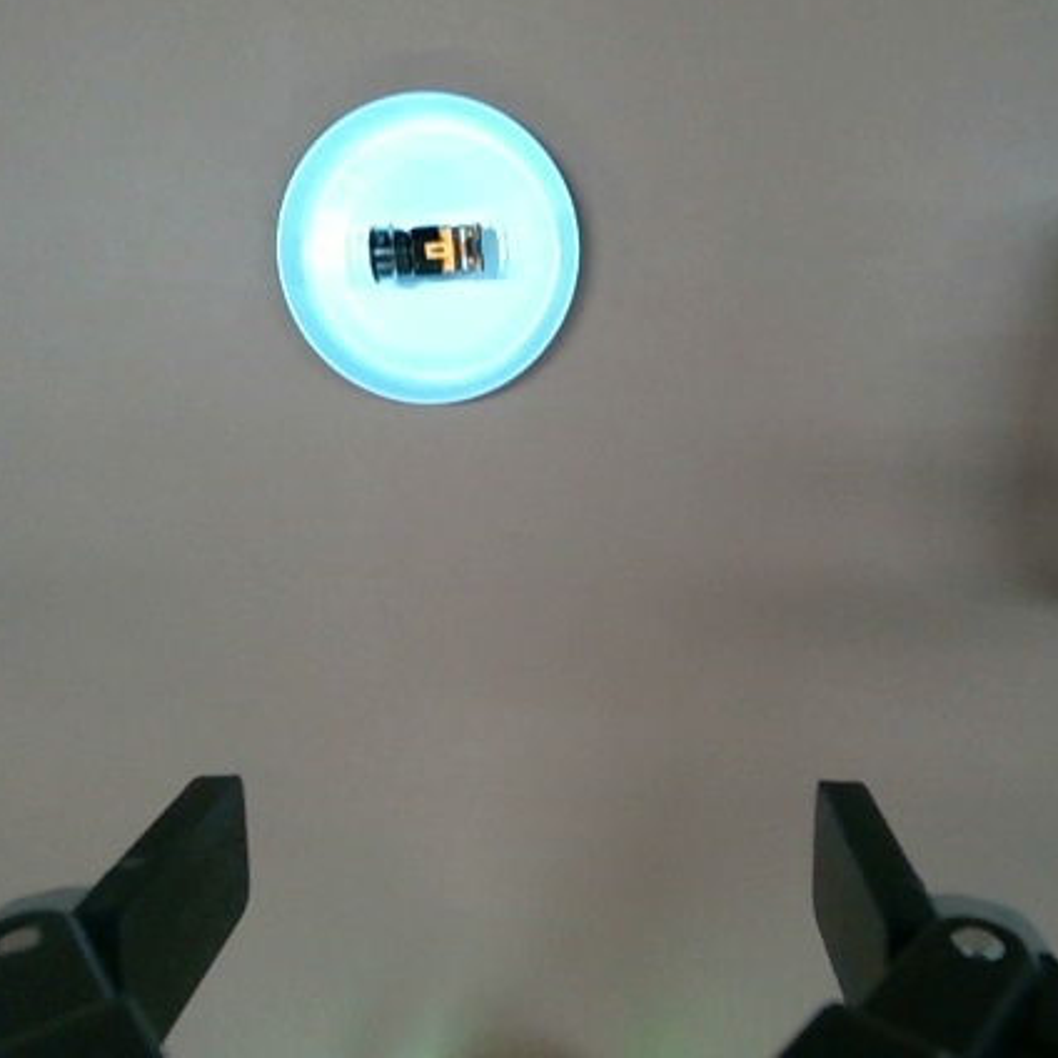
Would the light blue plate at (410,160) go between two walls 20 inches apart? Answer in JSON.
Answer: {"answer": true}
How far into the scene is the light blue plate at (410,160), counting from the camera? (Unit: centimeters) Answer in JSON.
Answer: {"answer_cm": 58.4}
